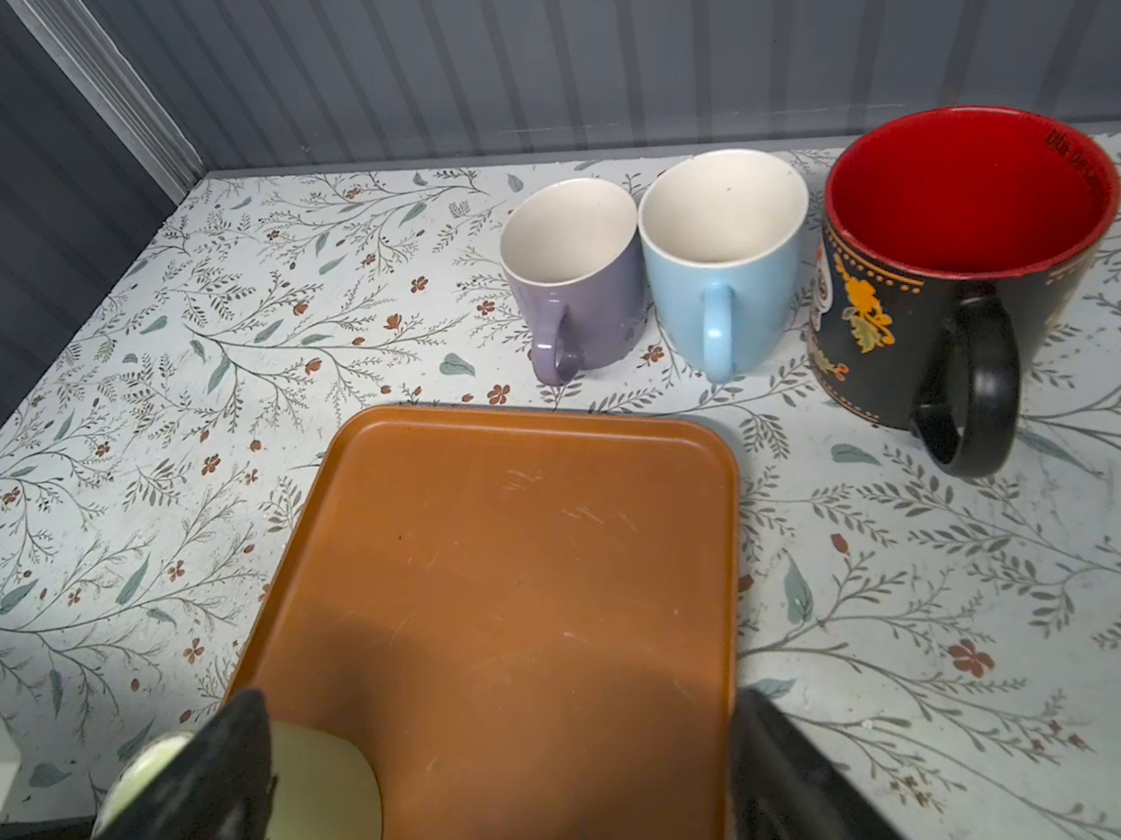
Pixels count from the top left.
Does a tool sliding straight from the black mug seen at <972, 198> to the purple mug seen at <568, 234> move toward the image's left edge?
yes

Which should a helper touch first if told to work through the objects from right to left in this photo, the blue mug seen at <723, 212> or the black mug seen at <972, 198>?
the black mug

